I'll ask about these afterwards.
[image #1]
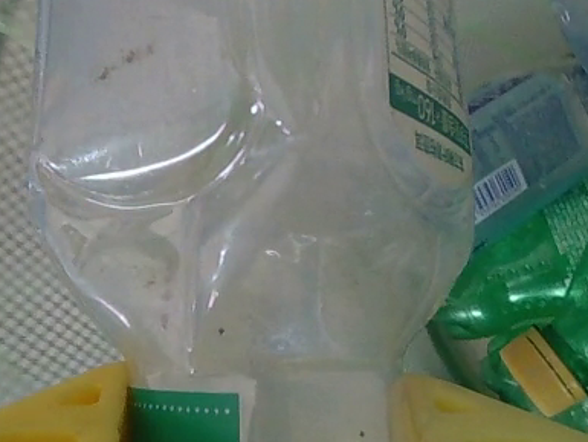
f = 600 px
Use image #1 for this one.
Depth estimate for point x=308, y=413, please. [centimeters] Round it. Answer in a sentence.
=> Point x=308, y=413 sits about 7 centimetres away.
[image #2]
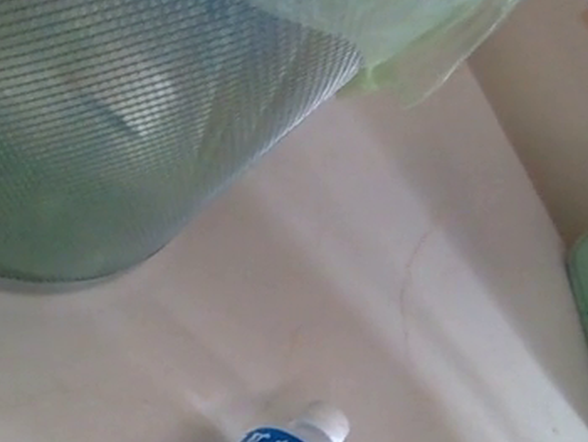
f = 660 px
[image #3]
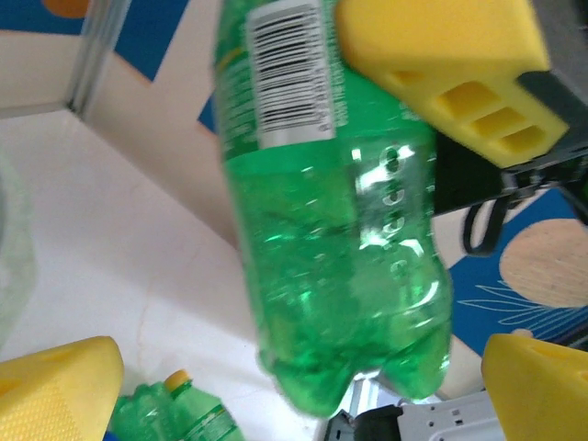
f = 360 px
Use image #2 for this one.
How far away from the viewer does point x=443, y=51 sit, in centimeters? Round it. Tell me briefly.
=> 24 centimetres, roughly.
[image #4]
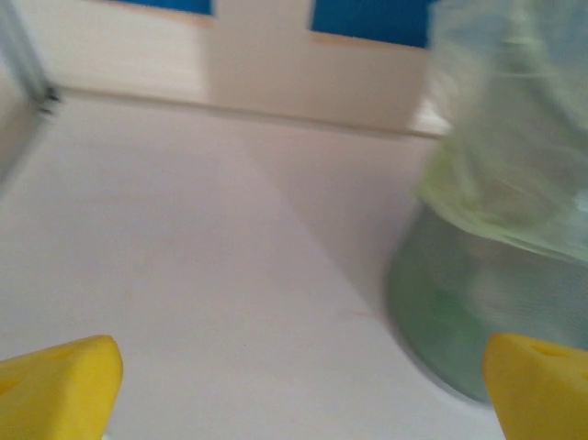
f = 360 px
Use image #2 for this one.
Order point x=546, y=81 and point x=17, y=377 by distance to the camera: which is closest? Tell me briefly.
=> Should be point x=17, y=377.
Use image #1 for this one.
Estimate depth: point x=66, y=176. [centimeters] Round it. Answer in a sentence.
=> Point x=66, y=176 sits about 9 centimetres away.
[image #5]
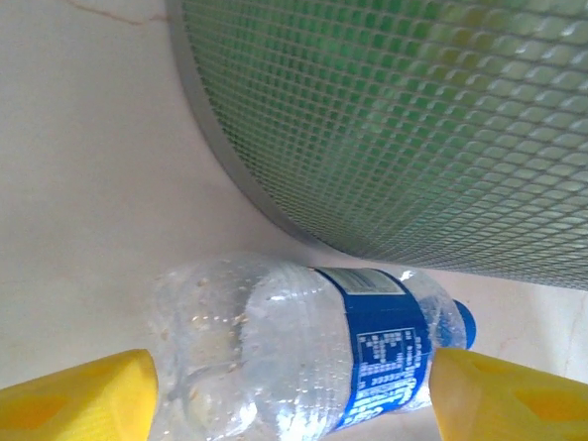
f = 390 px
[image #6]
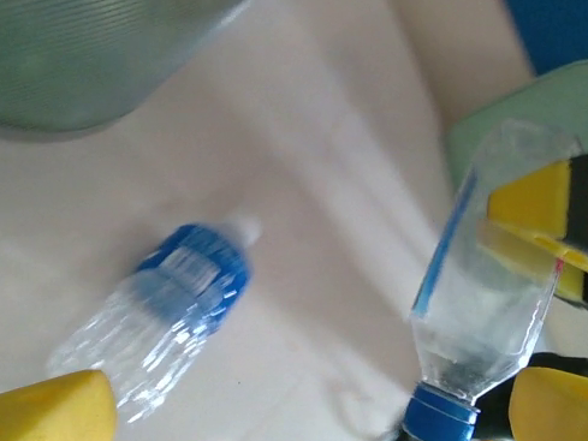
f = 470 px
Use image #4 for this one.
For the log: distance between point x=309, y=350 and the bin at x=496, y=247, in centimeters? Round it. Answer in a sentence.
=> They're about 21 centimetres apart.
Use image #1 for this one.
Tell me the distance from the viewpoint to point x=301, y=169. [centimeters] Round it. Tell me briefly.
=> 8 centimetres.
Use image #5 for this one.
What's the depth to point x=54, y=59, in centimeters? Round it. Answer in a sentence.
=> Point x=54, y=59 sits about 12 centimetres away.
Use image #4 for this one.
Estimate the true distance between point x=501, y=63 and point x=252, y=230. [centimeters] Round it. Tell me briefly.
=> Straight line: 31 centimetres.
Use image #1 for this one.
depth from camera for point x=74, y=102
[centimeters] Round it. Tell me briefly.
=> Roughly 9 centimetres.
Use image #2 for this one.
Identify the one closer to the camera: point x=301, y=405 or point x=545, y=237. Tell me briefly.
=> Should be point x=301, y=405.
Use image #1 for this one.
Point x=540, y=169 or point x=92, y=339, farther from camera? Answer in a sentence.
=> The more distant is point x=540, y=169.
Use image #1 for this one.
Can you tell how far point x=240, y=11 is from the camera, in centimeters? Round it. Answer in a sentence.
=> That's 8 centimetres.
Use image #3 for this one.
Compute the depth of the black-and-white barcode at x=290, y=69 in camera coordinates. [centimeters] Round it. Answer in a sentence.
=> The depth is 8 centimetres.
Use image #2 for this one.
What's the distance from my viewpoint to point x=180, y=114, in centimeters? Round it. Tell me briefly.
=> 23 centimetres.
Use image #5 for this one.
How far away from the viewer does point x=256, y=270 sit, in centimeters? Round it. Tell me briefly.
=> 10 centimetres, roughly.
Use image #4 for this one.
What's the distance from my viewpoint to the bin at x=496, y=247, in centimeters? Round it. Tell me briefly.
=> 22 centimetres.
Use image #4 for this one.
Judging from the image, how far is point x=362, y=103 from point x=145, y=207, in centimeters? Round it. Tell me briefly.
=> Estimated: 35 centimetres.
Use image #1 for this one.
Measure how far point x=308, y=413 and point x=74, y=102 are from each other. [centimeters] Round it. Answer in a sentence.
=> They're about 6 centimetres apart.
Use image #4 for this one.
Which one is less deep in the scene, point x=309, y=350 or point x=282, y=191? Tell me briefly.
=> point x=309, y=350
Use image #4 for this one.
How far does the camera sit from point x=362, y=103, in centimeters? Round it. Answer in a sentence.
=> The depth is 56 centimetres.
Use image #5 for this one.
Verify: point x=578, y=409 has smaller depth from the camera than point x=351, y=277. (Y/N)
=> Y.
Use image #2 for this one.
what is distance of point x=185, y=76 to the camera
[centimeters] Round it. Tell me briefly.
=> Roughly 21 centimetres.
